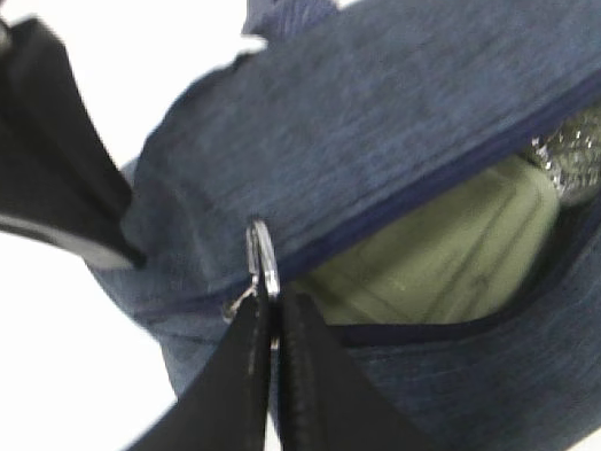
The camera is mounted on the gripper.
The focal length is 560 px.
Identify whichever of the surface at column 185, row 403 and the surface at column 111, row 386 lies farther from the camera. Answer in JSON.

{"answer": "surface at column 111, row 386"}

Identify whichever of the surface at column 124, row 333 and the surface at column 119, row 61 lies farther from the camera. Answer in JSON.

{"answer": "surface at column 119, row 61"}

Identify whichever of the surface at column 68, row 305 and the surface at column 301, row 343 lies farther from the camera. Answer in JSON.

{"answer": "surface at column 68, row 305"}

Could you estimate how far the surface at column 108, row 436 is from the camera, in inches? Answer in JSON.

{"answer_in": 11.8}

